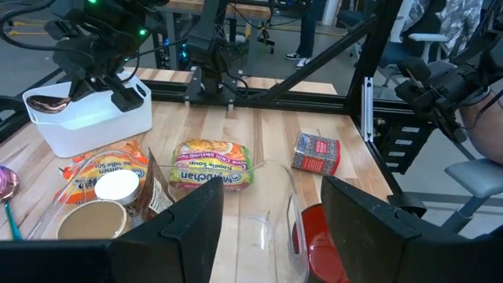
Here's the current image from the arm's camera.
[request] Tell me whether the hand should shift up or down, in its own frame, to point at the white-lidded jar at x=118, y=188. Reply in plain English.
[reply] In the gripper's own frame, the vertical direction toward the white-lidded jar at x=118, y=188 is down.
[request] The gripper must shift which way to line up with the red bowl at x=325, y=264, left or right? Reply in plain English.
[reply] From the hand's current position, the red bowl at x=325, y=264 is to the right.
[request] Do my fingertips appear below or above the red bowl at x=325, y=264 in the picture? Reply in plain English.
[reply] The fingertips appear above the red bowl at x=325, y=264 in the picture.
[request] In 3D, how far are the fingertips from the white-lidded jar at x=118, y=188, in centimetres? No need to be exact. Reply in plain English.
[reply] Straight-line range from the fingertips to the white-lidded jar at x=118, y=188: 23 cm.
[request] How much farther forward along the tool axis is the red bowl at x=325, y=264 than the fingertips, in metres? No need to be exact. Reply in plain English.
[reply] In the pointing direction, the distance still to close between the jaws and the red bowl at x=325, y=264 is 0.15 m.
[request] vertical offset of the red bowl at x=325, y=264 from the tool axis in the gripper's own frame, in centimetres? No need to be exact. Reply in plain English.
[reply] The up/down move of the end effector in its own frame that lines it up with the red bowl at x=325, y=264 is 19 cm down.
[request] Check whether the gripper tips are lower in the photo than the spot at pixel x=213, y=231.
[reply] No.
